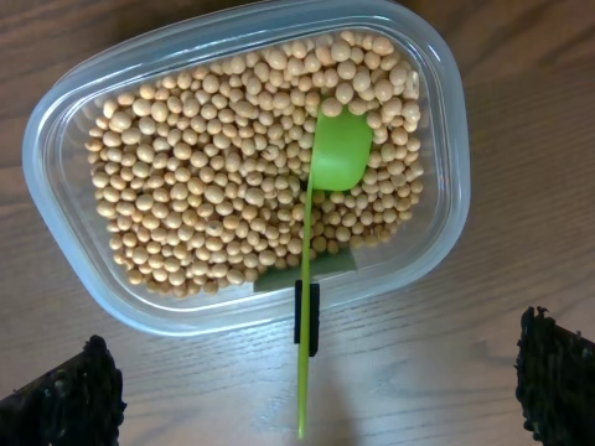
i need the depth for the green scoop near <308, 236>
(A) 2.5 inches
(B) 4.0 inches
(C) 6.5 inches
(C)
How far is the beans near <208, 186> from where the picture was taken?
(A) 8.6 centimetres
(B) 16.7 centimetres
(B)
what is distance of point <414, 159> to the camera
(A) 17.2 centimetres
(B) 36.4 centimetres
(A)
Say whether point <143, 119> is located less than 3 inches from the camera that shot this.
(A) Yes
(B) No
(B)
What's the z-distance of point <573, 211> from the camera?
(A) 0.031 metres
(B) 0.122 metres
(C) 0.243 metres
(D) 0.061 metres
(C)
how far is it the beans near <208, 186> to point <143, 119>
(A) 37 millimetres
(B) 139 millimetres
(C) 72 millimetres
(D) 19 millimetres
(A)
